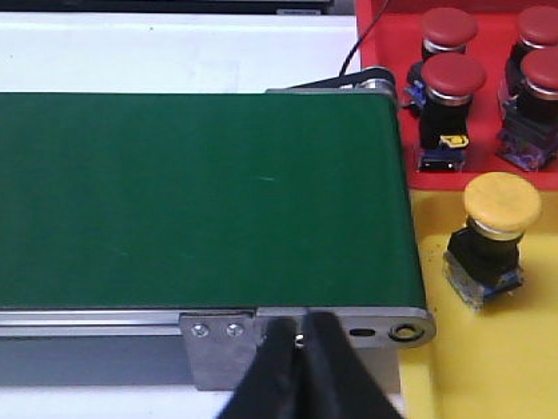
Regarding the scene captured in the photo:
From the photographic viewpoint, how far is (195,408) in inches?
13.38

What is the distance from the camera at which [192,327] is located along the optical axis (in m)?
0.299

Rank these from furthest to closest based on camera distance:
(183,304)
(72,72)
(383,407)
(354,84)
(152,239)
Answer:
(72,72) → (354,84) → (152,239) → (183,304) → (383,407)

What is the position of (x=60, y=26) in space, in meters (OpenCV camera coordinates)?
(-0.186, -0.157, 0.565)

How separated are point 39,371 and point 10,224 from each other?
3.25 inches

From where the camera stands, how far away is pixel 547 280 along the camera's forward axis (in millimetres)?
380

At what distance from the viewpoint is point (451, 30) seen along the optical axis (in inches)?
16.40

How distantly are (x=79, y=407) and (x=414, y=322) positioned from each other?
6.91 inches

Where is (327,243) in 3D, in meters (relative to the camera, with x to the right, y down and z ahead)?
(0.024, 0.016, 0.317)

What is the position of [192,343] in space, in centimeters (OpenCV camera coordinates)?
(-4.0, 6.2, 30.8)

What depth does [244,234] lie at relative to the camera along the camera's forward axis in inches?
12.67

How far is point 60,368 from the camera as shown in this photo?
1.167 ft

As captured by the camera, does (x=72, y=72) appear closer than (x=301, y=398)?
No

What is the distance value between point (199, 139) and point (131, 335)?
0.116 metres

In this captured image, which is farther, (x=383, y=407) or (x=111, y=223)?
(x=111, y=223)

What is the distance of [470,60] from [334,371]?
0.342m

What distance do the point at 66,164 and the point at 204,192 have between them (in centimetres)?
7.8

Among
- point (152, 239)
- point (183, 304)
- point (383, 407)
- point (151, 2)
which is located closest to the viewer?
point (383, 407)

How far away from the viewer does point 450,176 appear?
1.293 ft

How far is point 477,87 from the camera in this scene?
381mm

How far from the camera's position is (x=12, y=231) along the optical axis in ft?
1.068

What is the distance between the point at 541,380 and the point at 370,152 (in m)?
0.147

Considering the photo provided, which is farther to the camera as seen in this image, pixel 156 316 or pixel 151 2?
pixel 151 2
